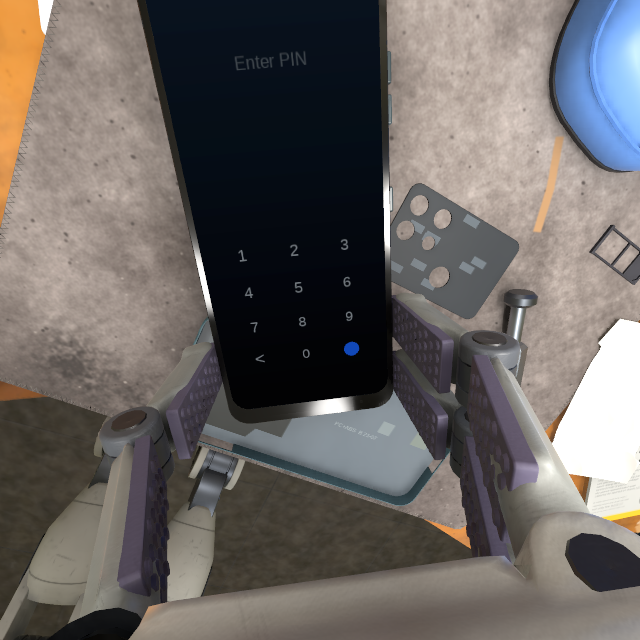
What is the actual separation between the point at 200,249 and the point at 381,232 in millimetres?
67

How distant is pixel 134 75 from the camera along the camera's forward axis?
0.129 m

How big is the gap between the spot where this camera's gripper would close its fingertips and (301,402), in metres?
0.024

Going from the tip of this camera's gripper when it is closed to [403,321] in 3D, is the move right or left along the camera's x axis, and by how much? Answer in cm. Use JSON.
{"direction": "right", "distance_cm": 3.6}

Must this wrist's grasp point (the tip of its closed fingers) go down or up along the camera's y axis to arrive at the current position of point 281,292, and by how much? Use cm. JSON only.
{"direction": "up", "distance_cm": 3.0}

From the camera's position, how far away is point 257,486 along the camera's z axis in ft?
3.867

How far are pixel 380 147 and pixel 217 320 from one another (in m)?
0.087

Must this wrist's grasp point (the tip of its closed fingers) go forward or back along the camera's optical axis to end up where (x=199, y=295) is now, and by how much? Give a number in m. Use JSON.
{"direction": "forward", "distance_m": 0.032}

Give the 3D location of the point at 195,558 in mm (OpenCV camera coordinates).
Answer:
(-200, 382, 522)

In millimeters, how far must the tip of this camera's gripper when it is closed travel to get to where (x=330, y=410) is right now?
30

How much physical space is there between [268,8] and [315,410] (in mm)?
143

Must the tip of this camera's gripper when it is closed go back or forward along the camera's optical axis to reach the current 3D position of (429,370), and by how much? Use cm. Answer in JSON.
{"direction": "back", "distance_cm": 2.7}

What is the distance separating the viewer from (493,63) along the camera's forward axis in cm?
14.1

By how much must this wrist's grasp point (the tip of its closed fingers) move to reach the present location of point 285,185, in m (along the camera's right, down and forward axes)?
(-0.007, -0.066, -0.015)

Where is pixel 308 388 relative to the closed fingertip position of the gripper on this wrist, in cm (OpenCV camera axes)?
(0.0, 1.1, 1.3)

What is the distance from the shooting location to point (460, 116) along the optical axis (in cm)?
14.6

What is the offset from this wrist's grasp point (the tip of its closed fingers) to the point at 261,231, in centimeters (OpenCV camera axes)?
(-1.7, -5.1, -1.1)

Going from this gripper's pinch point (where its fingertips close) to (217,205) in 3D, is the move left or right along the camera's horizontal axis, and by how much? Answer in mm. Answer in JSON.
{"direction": "left", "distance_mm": 31}

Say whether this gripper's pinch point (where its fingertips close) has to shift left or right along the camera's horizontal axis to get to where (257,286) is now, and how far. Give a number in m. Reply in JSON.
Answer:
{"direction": "left", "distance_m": 0.019}

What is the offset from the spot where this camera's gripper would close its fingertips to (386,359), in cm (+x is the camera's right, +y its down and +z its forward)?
(3.3, -0.2, 1.2)
